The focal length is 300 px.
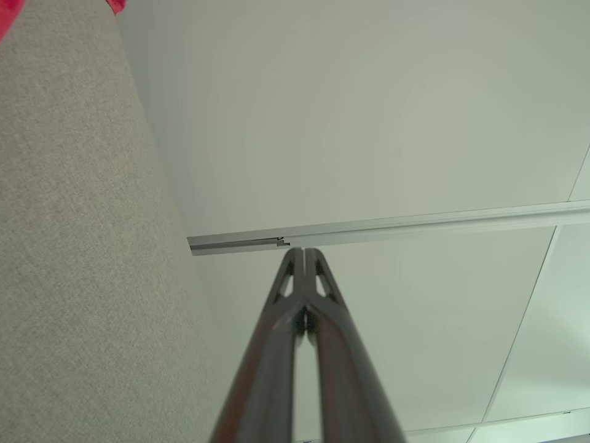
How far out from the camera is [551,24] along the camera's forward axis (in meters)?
0.47

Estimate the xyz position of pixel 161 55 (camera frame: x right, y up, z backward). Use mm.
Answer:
(-235, 293, -529)

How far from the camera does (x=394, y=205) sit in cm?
65.8

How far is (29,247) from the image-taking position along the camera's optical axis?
0.571 ft

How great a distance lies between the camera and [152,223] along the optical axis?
32.9cm

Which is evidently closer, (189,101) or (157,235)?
(157,235)

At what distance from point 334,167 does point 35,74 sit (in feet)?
1.62

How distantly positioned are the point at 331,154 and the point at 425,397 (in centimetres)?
92.0

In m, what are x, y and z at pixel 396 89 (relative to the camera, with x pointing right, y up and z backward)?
(0.184, 0.241, -0.538)

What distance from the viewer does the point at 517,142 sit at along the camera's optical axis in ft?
1.91

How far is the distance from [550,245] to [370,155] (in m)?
0.52

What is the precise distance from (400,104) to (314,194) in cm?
24.4

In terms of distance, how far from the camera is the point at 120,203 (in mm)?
269

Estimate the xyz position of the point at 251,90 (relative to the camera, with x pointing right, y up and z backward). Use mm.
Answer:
(-80, 239, -552)

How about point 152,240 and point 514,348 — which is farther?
point 514,348

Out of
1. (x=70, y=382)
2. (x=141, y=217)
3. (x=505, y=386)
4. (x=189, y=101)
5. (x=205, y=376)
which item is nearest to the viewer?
(x=70, y=382)

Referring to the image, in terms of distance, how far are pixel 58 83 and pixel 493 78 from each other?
25.04 inches

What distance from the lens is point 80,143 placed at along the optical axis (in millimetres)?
225

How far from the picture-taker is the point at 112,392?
231mm

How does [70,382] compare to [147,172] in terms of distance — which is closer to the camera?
[70,382]

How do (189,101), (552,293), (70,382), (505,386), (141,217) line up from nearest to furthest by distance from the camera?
(70,382)
(141,217)
(189,101)
(552,293)
(505,386)

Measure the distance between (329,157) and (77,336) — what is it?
1.640 ft

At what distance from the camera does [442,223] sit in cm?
68.2
